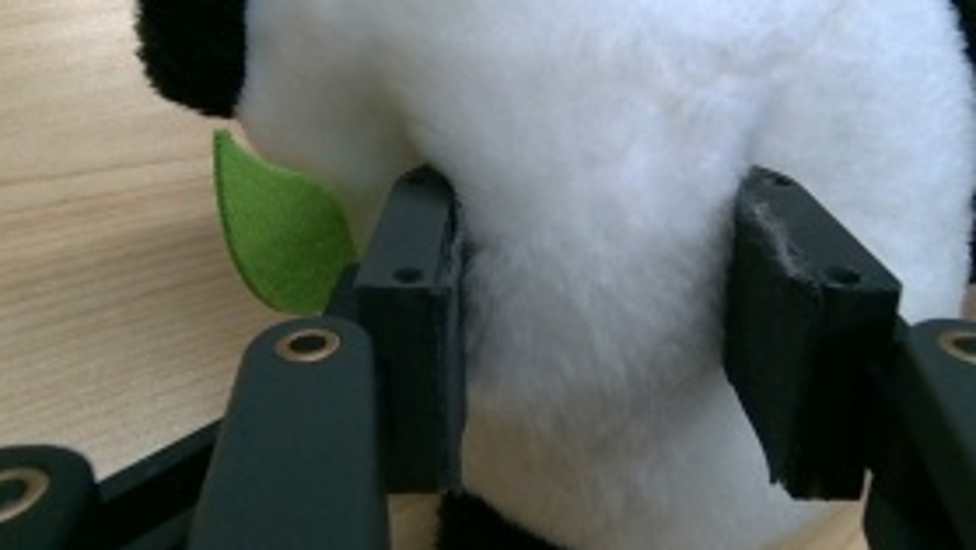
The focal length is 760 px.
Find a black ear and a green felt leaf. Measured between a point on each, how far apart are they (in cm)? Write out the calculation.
Black ear: at (187, 5), depth ~ 11.9 cm
Green felt leaf: at (278, 222), depth ~ 12.6 cm
Offset across the image ~ 3.6 cm
Depth offset = 12.6 - 11.9 = 0.7 cm
Distance = sqrt(offset across the image**2 + depth offset**2) = sqrt(3.6**2 + 0.7**2) = 3.7 cm
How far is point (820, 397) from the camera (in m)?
0.072
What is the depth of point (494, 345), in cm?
10.0
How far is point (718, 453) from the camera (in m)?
0.110
